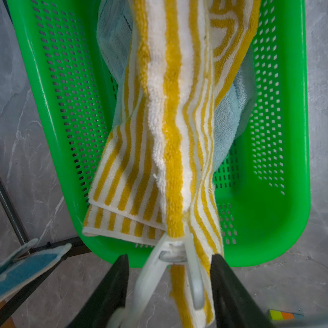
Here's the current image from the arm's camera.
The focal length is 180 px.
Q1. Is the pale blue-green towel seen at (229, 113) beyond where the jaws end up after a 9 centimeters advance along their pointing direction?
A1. Yep.

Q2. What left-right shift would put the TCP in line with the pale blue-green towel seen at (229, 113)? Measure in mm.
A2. Right 66 millimeters.

